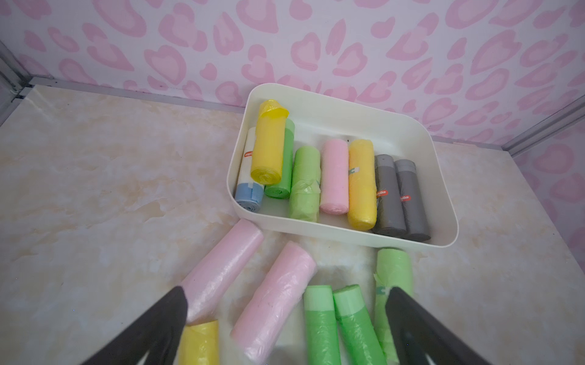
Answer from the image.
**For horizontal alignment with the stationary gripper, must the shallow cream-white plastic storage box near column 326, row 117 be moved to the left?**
Yes

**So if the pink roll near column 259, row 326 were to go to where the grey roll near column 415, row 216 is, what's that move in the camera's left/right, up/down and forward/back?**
Right: 25.4 cm, up: 10.2 cm and forward: 11.4 cm

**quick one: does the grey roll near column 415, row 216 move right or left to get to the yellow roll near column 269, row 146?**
Left

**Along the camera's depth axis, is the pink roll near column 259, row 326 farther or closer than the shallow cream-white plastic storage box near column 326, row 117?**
Closer

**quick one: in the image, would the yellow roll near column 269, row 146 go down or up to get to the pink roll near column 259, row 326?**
Down

